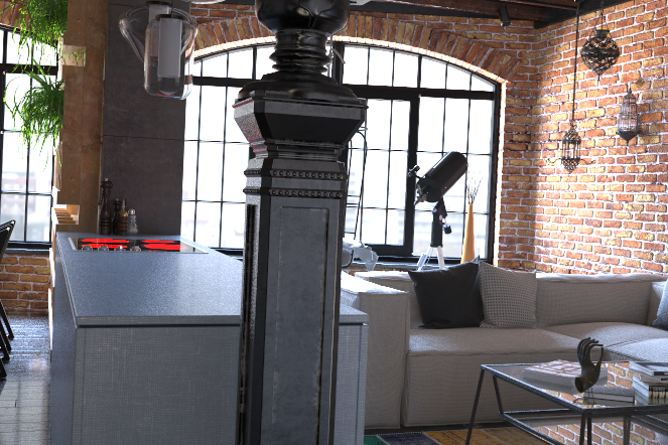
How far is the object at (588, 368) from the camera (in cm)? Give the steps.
Endpoints: (588, 336), (584, 392)
Physical span: about 19.8 cm
Span in the image = sqrt((588 - 584)^2 + (392 - 336)^2) = 56 px
Focal length: about 890 px
Depth = focal length * physical span / span in the image = 890 * 19.8 / 56 = 314.7 cm
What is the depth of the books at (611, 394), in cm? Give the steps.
Endpoints: (582, 393), (634, 396)
Physical span: about 19.0 cm
Span in the image = sqrt((634 - 582)^2 + (396 - 393)^2) = 52 px
Depth = focal length * physical span / span in the image = 890 * 19.0 / 52 = 325.2 cm
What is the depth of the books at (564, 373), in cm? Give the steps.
Endpoints: (522, 370), (605, 380)
Physical span: about 33.5 cm
Span in the image = sqrt((605 - 522)^2 + (380 - 370)^2) = 84 px
Depth = focal length * physical span / span in the image = 890 * 33.5 / 84 = 354.9 cm
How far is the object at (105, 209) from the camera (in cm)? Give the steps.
Endpoints: (106, 178), (104, 234)
Physical span: about 27.9 cm
Span in the image = sqrt((106 - 104)^2 + (234 - 178)^2) = 56 px
Depth = focal length * physical span / span in the image = 890 * 27.9 / 56 = 443.4 cm
